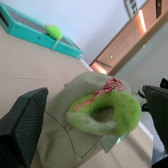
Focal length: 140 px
estimated depth of the keychain at (106,112) = 0.160 metres
the point at (38,104) observed depth = 0.085 metres
the point at (57,133) to the point at (160,117) depth separation = 0.106 metres
nearer of the point at (118,103) and the point at (85,73) = The point at (118,103)
the point at (35,22) camera depth = 0.655 metres
the point at (56,127) camera distance = 0.189 metres
